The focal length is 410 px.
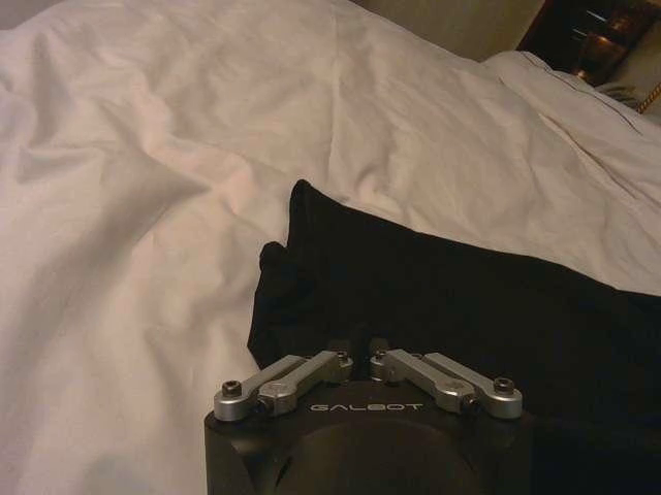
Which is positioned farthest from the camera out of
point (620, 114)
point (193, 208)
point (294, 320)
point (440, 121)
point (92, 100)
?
point (620, 114)

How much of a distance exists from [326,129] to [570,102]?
0.946 meters

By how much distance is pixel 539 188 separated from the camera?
26.03 inches

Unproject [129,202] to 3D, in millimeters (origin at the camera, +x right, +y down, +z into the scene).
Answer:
(-143, -36, 285)

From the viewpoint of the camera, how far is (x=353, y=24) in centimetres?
107.1

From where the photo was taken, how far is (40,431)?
176mm

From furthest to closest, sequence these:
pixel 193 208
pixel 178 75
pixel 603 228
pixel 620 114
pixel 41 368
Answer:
pixel 620 114 → pixel 603 228 → pixel 178 75 → pixel 193 208 → pixel 41 368

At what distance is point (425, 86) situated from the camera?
33.98 inches

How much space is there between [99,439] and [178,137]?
0.920 feet

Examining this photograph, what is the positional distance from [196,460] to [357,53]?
2.736 ft

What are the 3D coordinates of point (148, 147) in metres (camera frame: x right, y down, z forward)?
(-0.164, -0.094, 0.360)

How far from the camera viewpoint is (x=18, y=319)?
204mm

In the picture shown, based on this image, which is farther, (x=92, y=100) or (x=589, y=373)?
(x=92, y=100)

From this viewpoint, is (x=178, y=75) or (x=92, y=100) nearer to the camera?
(x=92, y=100)

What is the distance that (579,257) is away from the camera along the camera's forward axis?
1.809ft

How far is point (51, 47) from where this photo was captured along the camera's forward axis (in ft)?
1.368

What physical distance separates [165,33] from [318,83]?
222 mm

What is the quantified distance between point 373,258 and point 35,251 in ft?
0.802

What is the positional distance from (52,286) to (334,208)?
23.3 cm

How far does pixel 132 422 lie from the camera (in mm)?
192

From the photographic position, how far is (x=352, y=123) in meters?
0.540

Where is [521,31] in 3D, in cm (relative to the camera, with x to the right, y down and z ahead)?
(148.2, -175.6, 318.2)

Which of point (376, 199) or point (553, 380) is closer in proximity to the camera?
point (553, 380)
